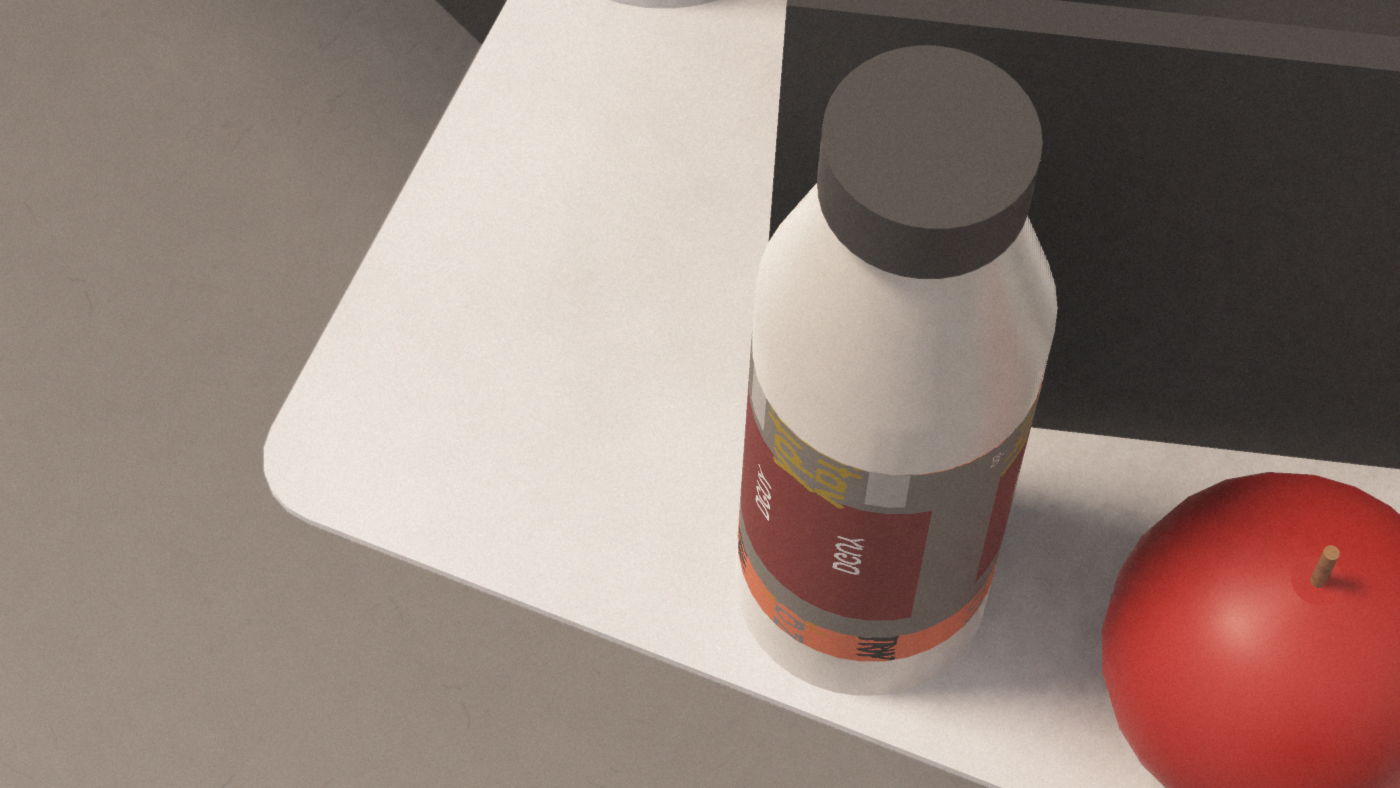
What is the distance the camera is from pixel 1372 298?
0.480 m

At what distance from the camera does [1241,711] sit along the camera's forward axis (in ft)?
1.492

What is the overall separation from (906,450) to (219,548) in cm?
87.8

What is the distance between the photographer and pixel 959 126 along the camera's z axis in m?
0.394

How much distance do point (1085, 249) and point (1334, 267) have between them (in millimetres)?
41

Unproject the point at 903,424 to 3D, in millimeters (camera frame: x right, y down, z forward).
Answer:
(29, 4, 419)

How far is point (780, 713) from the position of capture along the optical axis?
1.235 m

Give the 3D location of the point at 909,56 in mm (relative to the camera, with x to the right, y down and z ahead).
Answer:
(29, -47, 399)

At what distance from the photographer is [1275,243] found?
1.539 feet

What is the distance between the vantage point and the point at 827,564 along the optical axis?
46.3cm

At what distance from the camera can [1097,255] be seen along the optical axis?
47.9 centimetres

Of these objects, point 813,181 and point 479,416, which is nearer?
point 813,181

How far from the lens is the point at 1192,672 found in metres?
0.458

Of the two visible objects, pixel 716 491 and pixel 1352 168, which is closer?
pixel 1352 168

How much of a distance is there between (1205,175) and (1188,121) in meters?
0.015

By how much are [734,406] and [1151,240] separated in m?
0.094

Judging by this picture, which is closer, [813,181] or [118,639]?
[813,181]

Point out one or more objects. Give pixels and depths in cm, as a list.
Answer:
- bottle (894, 375): 41.3 cm
